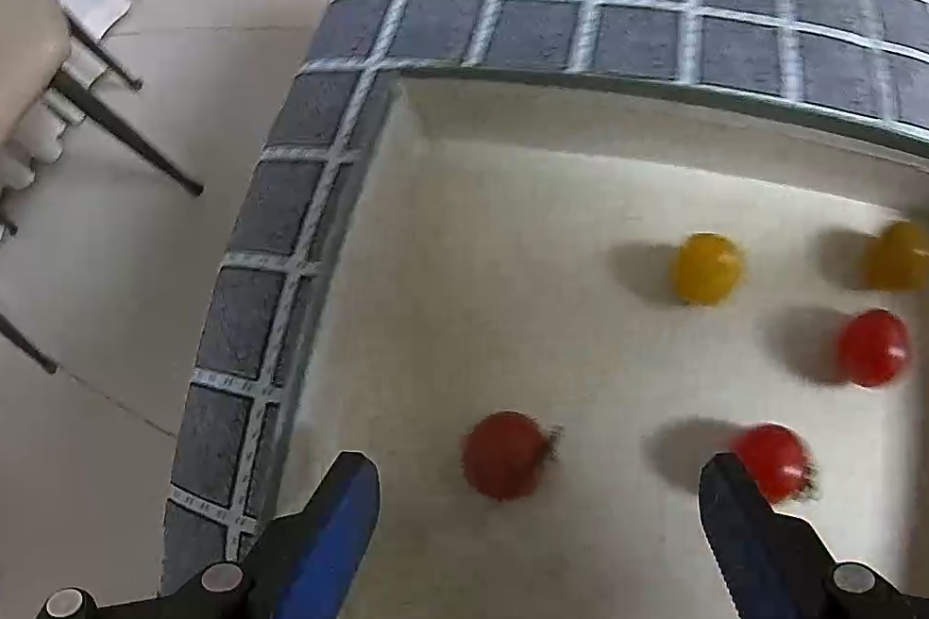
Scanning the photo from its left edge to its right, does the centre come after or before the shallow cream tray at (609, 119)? before
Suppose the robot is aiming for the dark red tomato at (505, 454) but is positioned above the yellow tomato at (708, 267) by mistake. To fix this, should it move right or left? left
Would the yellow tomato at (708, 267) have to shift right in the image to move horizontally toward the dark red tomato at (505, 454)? no
